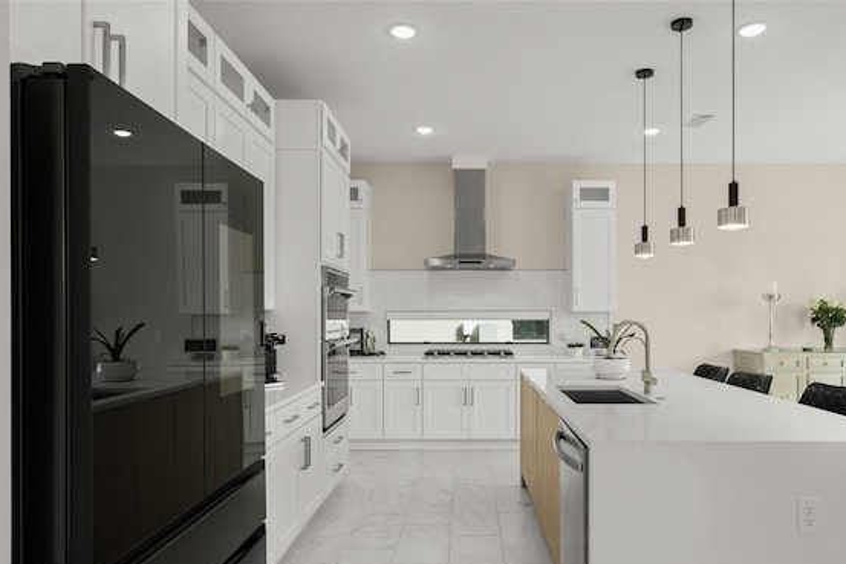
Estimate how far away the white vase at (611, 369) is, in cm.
336.7
